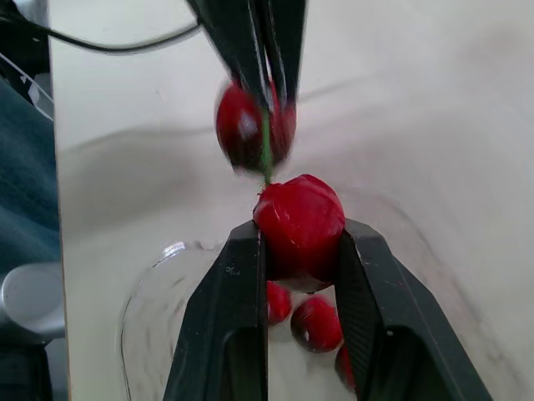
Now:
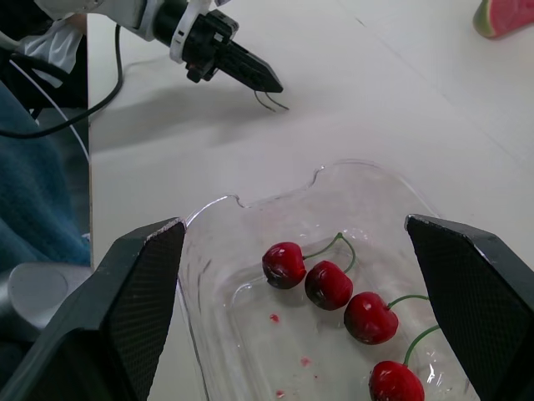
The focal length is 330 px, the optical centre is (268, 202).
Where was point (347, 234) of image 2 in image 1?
hidden
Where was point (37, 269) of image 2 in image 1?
[27, 276]
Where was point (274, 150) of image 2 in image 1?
hidden
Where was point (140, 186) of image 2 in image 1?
[110, 196]
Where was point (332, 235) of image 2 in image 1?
hidden
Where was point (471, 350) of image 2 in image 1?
on the gripper
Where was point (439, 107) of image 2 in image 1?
[465, 63]
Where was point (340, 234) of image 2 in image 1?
hidden
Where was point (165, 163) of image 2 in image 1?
[136, 164]
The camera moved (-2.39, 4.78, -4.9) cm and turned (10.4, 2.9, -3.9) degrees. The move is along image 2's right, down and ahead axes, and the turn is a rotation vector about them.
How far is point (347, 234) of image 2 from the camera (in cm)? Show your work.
Match in image 1: hidden, so can't triangulate
Estimated depth ≈ 26.1 cm
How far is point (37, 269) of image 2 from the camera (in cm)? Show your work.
Match in image 1: (27, 276)
Lens distortion: small
Without the rotation = (27, 276) rotated by (-10.4, -2.9, 3.9) degrees = (-22, 328)
Parallax in x = -22 - 37 = -59 px
Pixels from centre = -22 - 268 = -290 px
Depth = (focal length * move right - pixels from centre * move ahead) / parallax = (330 * (-2.39) - (-290) * (-4.9)) / (-59) = (-788.7 - 1421) / (-59) = -2209.7 / (-59) = 37.5 cm
